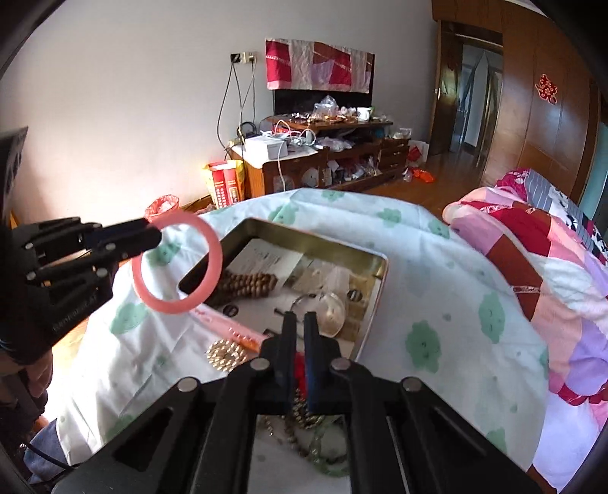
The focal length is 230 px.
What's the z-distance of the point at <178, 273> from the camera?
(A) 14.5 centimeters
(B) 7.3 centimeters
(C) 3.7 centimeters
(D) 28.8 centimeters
D
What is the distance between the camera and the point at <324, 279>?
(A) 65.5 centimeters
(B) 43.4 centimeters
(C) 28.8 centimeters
C
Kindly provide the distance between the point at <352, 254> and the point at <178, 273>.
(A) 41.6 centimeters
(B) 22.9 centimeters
B
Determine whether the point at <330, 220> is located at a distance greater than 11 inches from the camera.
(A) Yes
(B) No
A
